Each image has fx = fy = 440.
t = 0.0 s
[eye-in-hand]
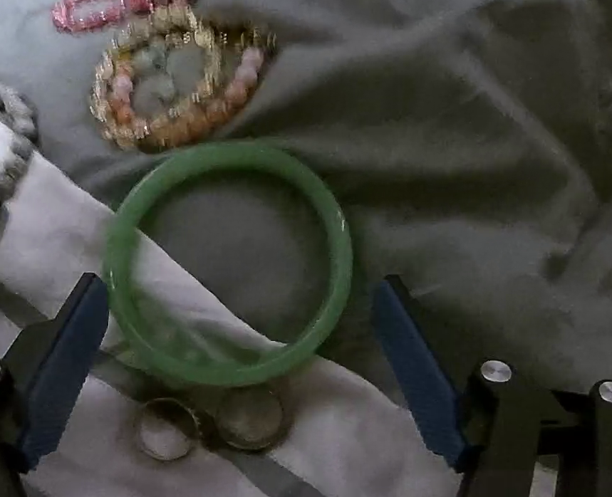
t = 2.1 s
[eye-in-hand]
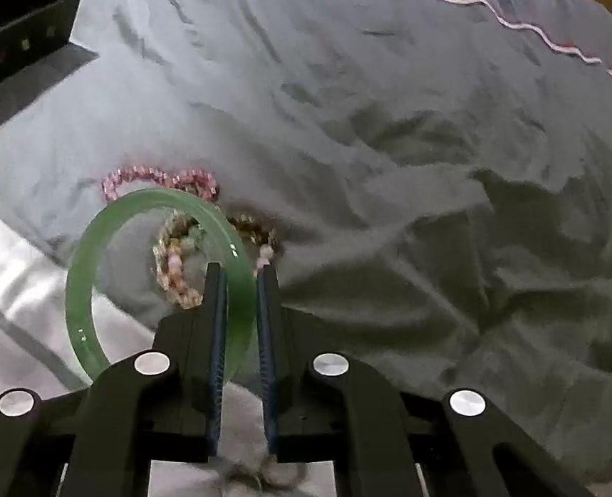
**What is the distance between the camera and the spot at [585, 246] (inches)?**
11.4 inches.

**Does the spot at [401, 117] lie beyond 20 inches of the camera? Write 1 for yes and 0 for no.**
0

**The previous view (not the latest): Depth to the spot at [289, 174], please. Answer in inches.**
I'd say 5.2 inches.

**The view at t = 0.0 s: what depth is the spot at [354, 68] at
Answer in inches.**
5.2 inches.

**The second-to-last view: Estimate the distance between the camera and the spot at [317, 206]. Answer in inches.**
Looks like 5.1 inches.

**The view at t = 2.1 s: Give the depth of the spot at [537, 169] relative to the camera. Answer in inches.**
The spot at [537, 169] sits about 11.9 inches away.

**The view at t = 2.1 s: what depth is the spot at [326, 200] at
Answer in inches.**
Roughly 11.0 inches.

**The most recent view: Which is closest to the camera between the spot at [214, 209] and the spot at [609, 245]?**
It's the spot at [214, 209].

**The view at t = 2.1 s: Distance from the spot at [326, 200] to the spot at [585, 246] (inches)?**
Somewhere around 8.1 inches.

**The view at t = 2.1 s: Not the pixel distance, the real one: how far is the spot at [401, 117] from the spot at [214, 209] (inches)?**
Straight line: 9.2 inches.

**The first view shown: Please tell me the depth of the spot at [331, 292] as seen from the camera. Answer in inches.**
Roughly 4.9 inches.

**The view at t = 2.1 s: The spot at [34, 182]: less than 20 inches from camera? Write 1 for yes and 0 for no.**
1

